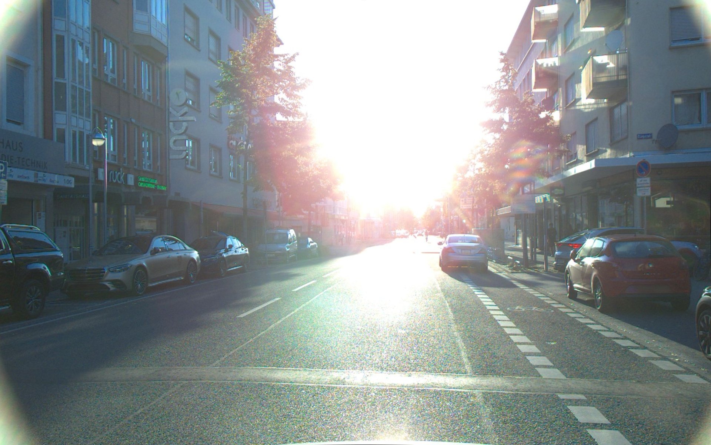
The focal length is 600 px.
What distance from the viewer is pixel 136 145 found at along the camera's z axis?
24.7 meters

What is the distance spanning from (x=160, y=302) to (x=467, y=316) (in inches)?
320

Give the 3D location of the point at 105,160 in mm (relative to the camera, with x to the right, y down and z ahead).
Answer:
(-7977, -1743, 18659)

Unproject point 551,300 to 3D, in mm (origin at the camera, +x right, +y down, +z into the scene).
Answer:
(4803, 1949, 15090)

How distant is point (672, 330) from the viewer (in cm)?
1017

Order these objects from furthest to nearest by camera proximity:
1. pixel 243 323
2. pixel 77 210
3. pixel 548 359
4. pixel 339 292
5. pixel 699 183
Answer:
pixel 699 183 > pixel 77 210 > pixel 339 292 > pixel 243 323 > pixel 548 359

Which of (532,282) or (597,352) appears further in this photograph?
(532,282)

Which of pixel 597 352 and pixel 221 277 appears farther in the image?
pixel 221 277

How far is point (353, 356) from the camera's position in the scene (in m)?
7.57

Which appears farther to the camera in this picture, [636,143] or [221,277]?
[636,143]

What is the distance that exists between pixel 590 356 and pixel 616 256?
166 inches

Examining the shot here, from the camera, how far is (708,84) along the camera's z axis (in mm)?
22442

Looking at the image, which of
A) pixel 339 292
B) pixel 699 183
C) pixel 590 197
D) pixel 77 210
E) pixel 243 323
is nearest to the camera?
pixel 243 323

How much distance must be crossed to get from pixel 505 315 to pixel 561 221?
25.7m

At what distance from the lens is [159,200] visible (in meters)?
26.2

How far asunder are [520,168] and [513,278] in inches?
205

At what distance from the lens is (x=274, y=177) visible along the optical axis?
27122mm

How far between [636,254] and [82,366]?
9670 millimetres

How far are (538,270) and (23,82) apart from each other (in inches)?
821

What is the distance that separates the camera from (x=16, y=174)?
15.5m

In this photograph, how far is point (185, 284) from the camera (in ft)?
58.9

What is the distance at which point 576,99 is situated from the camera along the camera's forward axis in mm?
31887

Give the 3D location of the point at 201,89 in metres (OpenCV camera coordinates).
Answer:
(-8.49, -6.50, 31.71)
